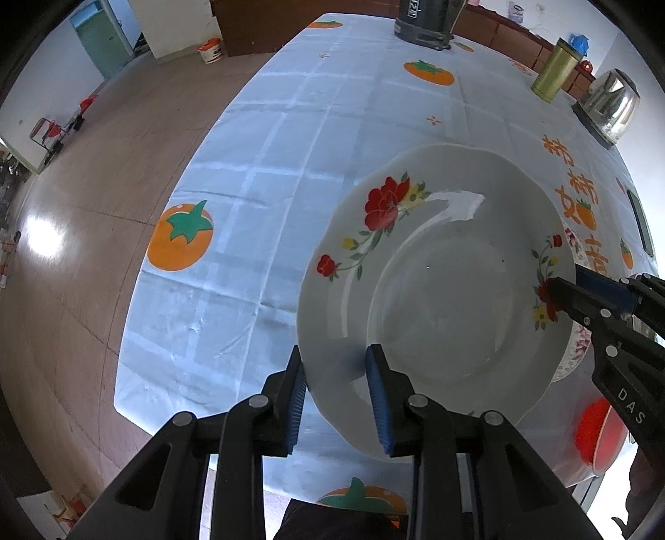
The red-flower plate located at 436,291 — depth?
A. 28.7cm
B. 62.6cm
C. 13.2cm
D. 6.0cm
C
Is pixel 324,391 or is pixel 518,129 the farther one from the camera?
A. pixel 324,391
B. pixel 518,129
B
Say the depth of pixel 496,312.
A. 13.5cm
B. 7.9cm
A
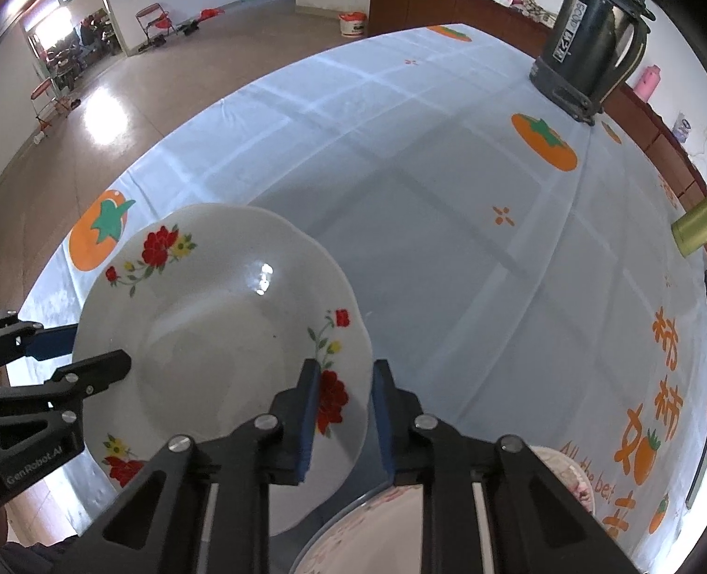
The dish located at 375,537 — depth?
A. 10.4cm
B. 5.7cm
A
Is pixel 273,305 or is pixel 269,418 the farther one from the camera?
A. pixel 273,305
B. pixel 269,418
A
Say the depth of pixel 486,161.
A. 20.6cm
B. 13.7cm
C. 9.2cm
A
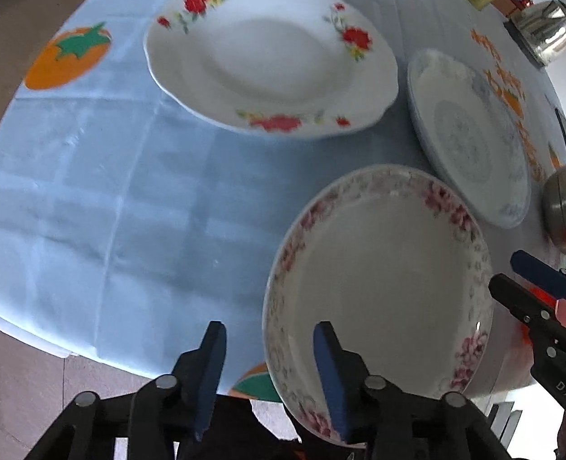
The pale blue checked tablecloth located at 93,180 — depth?
A. 14.2cm
B. 30.8cm
C. 9.6cm
D. 20.9cm
A
Is the pink-flowered plate located at 382,281 or is pixel 134,409 the farther one from the camera?
A. pixel 134,409
B. the pink-flowered plate located at 382,281
B
Say the depth of the scallop-edged red-rose plate located at 268,54.
A. 18.0cm
B. 3.9cm
C. 8.4cm
D. 1.8cm
A
